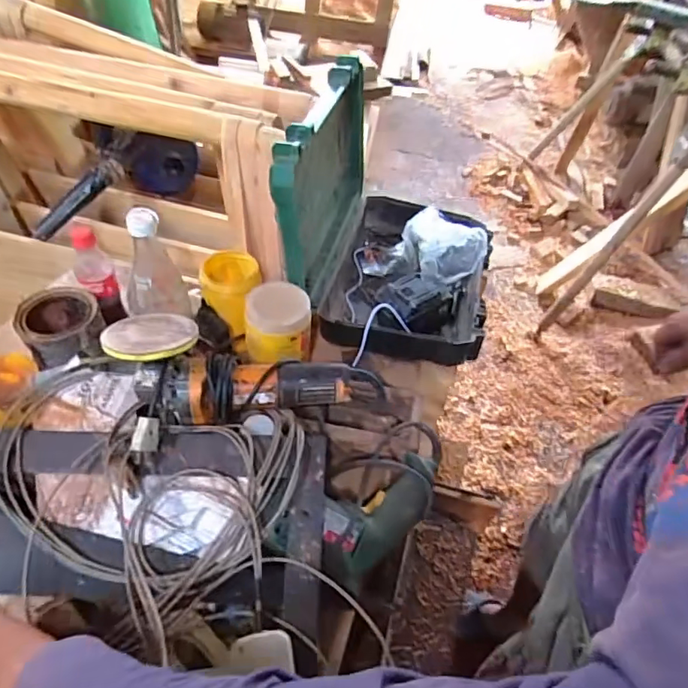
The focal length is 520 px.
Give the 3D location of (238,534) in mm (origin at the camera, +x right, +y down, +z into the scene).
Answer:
(-116, 210, 569)

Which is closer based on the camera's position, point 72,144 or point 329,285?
point 329,285

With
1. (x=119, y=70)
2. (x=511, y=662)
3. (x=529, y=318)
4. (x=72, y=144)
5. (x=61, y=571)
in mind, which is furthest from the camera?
(x=529, y=318)

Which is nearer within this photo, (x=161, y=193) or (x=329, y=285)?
(x=329, y=285)

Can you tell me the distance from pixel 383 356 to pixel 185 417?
346 mm

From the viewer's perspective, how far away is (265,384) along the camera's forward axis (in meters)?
0.638

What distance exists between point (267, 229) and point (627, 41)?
1.987 meters

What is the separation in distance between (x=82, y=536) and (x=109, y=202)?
30.09 inches

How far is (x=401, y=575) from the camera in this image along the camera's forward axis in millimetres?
968

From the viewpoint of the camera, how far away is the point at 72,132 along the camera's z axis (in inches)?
43.00

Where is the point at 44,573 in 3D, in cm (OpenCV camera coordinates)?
(-32.1, 24.6, 55.5)

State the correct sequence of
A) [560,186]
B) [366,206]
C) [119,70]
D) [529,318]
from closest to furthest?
1. [119,70]
2. [366,206]
3. [529,318]
4. [560,186]

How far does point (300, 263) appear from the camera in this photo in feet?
2.510

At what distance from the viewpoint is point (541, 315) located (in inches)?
79.09

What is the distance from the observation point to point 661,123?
214.9 cm

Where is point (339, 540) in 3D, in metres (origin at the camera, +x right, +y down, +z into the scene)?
(-0.005, 0.224, 0.590)

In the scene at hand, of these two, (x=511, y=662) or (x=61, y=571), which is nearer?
(x=61, y=571)

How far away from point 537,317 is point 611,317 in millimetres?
279

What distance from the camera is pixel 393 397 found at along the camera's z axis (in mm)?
732

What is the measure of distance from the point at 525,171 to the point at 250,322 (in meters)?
2.359

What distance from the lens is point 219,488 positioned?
0.594m

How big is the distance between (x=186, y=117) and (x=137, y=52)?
28.7 cm

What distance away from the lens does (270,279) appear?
0.881 meters
